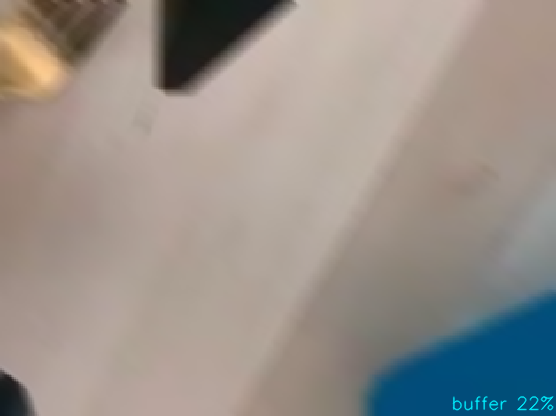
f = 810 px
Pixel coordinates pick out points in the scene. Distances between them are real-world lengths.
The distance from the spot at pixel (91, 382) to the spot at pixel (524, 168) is 0.16 metres.
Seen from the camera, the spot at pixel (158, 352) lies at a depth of 0.27 metres.
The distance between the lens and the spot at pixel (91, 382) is 0.27 metres.
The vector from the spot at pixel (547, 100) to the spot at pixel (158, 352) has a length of 0.15 metres.
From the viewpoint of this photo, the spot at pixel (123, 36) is 0.23 metres away.
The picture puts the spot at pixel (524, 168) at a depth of 0.27 metres.
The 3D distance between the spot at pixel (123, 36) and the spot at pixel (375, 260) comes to 0.11 metres.
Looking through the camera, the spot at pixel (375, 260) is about 0.27 metres away.
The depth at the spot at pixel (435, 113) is 0.26 metres.
